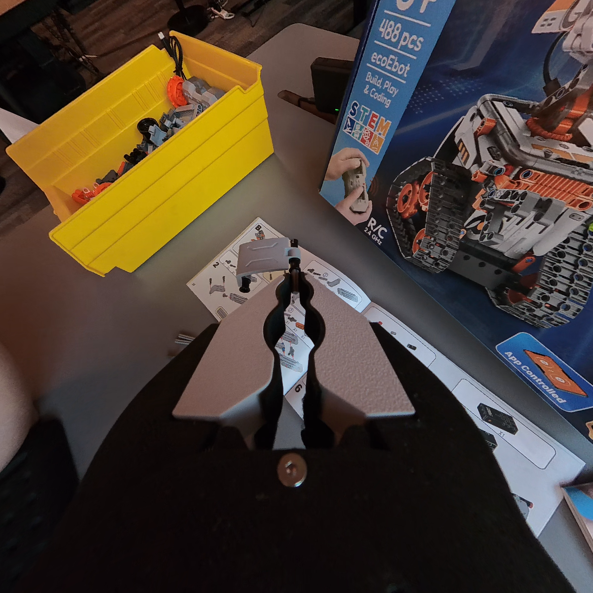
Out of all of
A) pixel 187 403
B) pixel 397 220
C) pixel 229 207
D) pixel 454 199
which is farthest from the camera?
pixel 229 207

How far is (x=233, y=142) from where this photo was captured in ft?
1.008

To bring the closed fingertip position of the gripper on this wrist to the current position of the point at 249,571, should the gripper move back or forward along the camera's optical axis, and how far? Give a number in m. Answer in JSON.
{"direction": "back", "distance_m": 0.115}

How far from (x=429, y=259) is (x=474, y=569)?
0.195m

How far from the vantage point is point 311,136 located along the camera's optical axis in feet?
1.184

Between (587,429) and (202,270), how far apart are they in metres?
0.356

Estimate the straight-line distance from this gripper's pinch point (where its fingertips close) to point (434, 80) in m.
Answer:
0.156

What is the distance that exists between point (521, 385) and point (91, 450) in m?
0.397

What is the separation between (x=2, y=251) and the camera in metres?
0.411

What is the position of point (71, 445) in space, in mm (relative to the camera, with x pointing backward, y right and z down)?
(-257, -233, 154)

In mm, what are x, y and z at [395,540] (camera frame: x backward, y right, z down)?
(-41, 16, 41)

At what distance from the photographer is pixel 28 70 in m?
1.134

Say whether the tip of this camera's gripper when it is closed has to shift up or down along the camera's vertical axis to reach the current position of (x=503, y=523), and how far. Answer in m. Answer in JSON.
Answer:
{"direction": "down", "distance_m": 0.055}

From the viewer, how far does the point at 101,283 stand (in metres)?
0.338

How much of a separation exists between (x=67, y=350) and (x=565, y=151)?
1.558 ft

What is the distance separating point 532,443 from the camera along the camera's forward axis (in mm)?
182

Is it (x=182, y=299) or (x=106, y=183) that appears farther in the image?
(x=106, y=183)

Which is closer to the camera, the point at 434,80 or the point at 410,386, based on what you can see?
the point at 410,386

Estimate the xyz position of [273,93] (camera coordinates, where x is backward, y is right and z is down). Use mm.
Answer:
(-423, -40, -346)

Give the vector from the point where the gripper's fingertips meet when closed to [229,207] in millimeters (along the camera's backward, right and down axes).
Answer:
(-189, -91, -109)

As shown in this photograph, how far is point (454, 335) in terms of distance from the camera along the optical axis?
22.1 centimetres

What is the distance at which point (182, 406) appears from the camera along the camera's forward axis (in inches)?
2.60

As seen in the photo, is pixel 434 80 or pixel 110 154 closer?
pixel 434 80

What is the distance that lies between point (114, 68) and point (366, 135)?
132.35 inches

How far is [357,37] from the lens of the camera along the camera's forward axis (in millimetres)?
1696

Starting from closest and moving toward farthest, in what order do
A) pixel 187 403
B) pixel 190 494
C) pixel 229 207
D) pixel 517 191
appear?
1. pixel 190 494
2. pixel 187 403
3. pixel 517 191
4. pixel 229 207

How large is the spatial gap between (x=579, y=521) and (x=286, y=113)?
534mm
